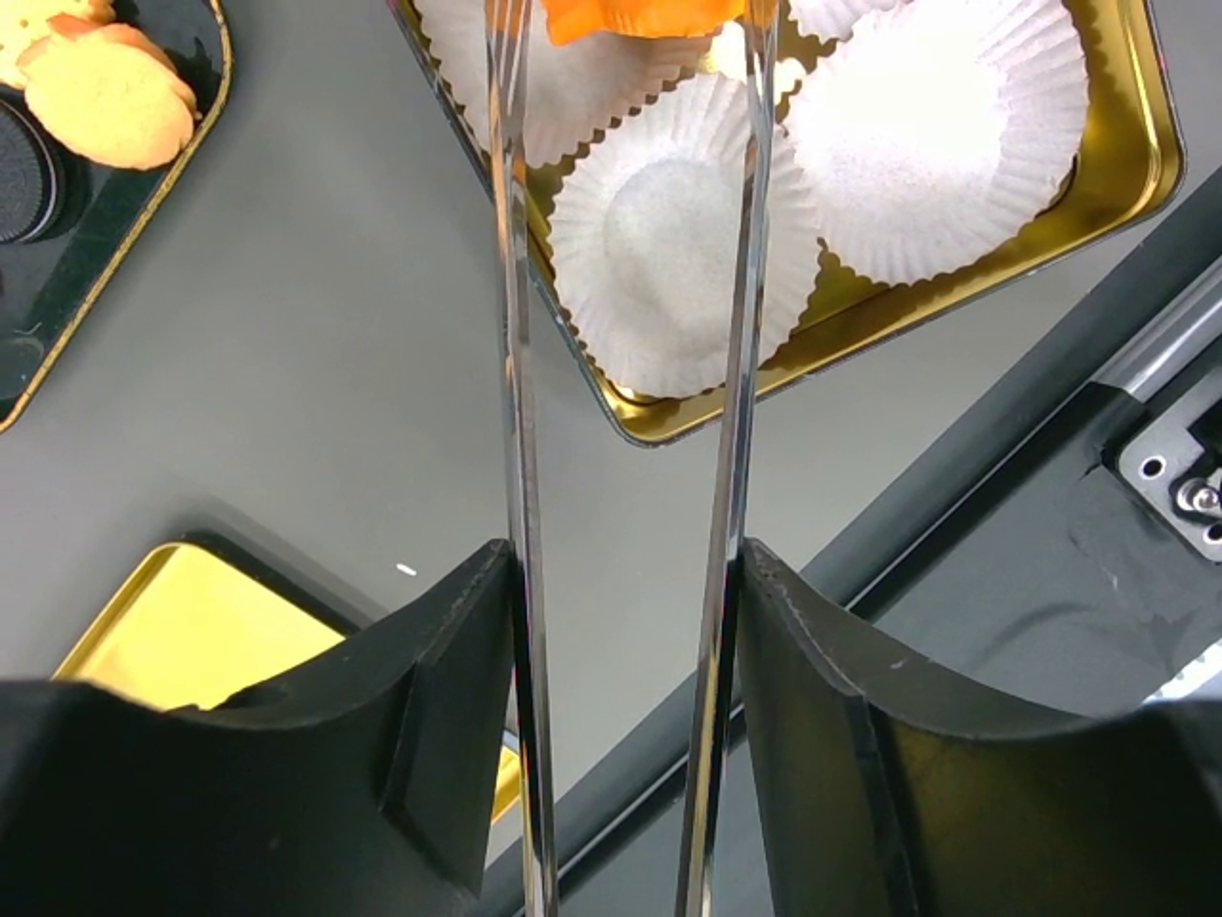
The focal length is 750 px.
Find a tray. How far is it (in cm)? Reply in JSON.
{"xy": [1131, 161], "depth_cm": 21.0}
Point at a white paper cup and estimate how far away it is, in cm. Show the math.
Location: (940, 125)
Opposite edges: (807, 172), (1087, 91)
Size in the image = √((1087 − 807)² + (172 − 91)²) = 291 px
True size ≈ 8.3 cm
Depth = focal length × true size / size in the image = 750 × 8.3 / 291 = 21.4 cm
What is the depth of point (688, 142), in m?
0.22
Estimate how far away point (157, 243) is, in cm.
24.7
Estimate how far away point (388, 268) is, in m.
0.25
